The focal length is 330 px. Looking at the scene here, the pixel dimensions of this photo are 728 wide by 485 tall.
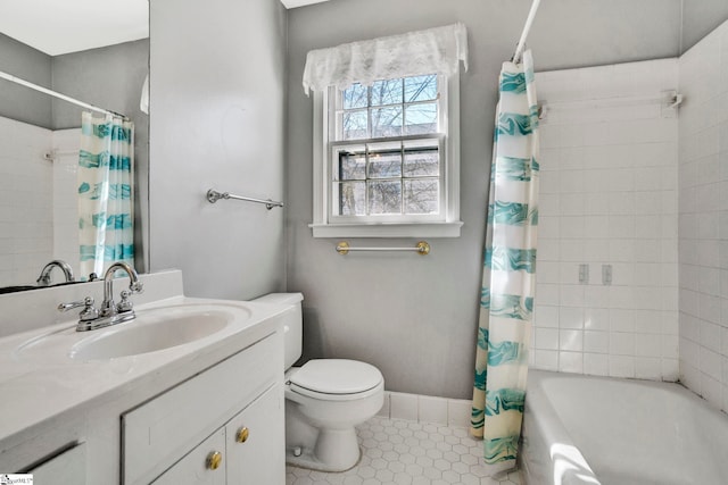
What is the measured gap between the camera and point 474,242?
1888 mm

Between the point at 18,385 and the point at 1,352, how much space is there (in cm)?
26

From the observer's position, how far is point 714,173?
4.64 ft

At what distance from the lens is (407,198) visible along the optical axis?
2.01 m

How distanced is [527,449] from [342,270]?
1295mm

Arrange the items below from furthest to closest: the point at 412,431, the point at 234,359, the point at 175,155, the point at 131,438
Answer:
the point at 412,431, the point at 175,155, the point at 234,359, the point at 131,438

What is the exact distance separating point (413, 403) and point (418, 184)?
1.33m

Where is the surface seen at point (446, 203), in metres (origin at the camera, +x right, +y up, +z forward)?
(0.49, 0.23, 1.92)

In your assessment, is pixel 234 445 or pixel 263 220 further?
pixel 263 220

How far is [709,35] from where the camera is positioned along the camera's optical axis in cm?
146

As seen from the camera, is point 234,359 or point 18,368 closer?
point 18,368

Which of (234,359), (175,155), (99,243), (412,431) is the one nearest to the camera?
(234,359)

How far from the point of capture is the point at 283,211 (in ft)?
7.11

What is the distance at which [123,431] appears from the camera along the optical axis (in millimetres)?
570

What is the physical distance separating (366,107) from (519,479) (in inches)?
85.6

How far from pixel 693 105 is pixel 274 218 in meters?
2.25

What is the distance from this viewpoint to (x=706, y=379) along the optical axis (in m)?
1.45

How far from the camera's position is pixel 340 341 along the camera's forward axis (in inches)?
81.5

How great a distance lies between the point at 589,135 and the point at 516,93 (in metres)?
0.48

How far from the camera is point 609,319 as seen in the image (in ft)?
5.63

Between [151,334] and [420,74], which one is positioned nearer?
[151,334]

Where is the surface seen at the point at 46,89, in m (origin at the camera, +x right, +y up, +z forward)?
(-0.90, 0.43, 0.92)

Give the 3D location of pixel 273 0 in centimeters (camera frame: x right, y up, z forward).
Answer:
(-56, 151, 203)
